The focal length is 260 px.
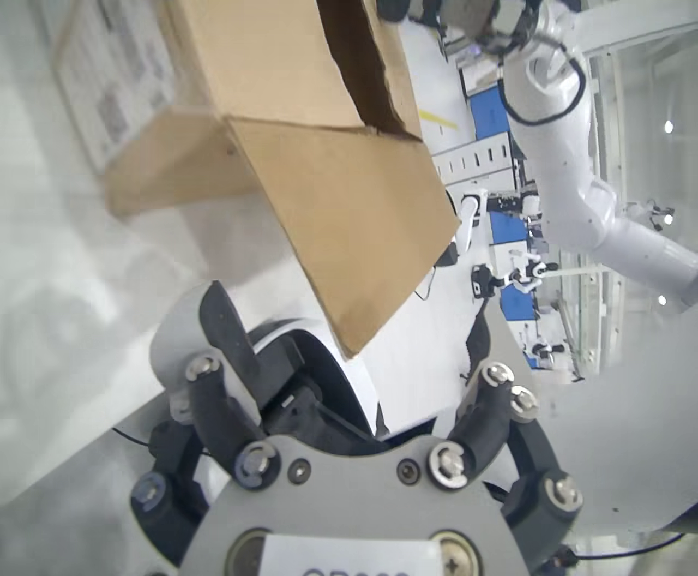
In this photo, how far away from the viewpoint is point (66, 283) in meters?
0.170

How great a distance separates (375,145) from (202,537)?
9.57 inches

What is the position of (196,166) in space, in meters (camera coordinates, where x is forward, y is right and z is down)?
(0.150, -0.094, -0.072)

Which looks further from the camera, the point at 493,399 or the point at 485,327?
the point at 485,327

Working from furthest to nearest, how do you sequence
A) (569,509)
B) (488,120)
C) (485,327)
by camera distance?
1. (488,120)
2. (485,327)
3. (569,509)

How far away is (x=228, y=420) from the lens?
0.070 m

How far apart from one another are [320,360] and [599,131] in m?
7.062

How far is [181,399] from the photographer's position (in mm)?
82

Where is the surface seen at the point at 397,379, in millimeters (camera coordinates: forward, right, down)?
(1978, 336, 698)

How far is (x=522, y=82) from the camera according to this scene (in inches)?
11.19

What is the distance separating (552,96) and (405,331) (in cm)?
200.1

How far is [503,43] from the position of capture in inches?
9.59

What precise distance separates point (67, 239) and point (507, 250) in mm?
5968

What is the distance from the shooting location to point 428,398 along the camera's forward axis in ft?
7.959

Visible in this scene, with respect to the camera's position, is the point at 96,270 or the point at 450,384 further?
the point at 450,384

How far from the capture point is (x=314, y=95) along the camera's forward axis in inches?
6.14

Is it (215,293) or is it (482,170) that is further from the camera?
(482,170)

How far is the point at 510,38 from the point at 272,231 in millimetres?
323

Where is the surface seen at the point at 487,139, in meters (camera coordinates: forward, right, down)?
(2.546, 1.334, -1.495)

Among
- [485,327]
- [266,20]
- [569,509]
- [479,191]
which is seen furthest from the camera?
[479,191]

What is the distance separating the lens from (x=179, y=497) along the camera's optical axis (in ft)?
0.212

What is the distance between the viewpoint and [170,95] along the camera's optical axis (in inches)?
4.34

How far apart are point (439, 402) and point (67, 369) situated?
9.502 ft
